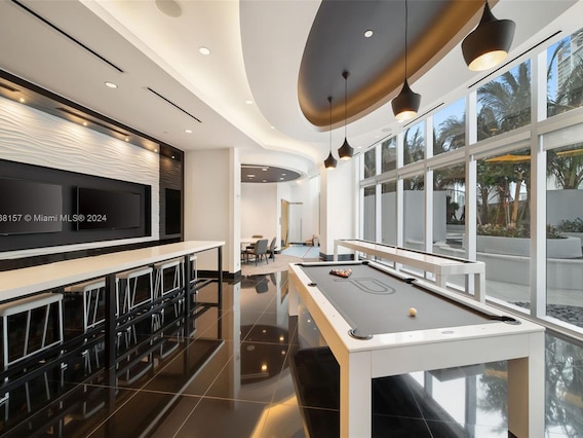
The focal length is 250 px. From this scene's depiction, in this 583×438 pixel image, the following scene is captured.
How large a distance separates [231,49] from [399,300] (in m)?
3.37

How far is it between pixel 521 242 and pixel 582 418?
7.98 ft

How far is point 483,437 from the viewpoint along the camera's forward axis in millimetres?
1611

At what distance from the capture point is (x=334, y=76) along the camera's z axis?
387cm

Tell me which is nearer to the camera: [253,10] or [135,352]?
[253,10]

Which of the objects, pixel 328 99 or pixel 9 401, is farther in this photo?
pixel 328 99

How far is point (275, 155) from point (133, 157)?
3.52 metres

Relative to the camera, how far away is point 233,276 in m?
6.19

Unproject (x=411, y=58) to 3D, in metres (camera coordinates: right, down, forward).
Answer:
(1.65, -2.20, 3.34)

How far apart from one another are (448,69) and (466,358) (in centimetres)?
315

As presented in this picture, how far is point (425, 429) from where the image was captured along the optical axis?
1.71 meters

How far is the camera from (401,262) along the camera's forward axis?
12.9 ft

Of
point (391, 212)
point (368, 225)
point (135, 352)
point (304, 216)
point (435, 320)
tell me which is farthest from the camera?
point (304, 216)

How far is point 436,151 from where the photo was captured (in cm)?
515

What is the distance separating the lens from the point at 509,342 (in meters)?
1.40

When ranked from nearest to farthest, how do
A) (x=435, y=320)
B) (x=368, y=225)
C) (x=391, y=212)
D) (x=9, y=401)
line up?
(x=435, y=320) → (x=9, y=401) → (x=391, y=212) → (x=368, y=225)

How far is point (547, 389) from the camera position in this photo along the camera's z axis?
2.04 meters

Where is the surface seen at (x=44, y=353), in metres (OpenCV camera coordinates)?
(-2.10, 1.15, 2.26)

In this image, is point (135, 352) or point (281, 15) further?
point (135, 352)

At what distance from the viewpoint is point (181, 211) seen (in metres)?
6.62

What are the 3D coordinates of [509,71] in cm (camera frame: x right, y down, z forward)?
(331, -223, 362)

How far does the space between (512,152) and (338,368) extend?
155 inches

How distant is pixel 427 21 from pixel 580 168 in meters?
2.55
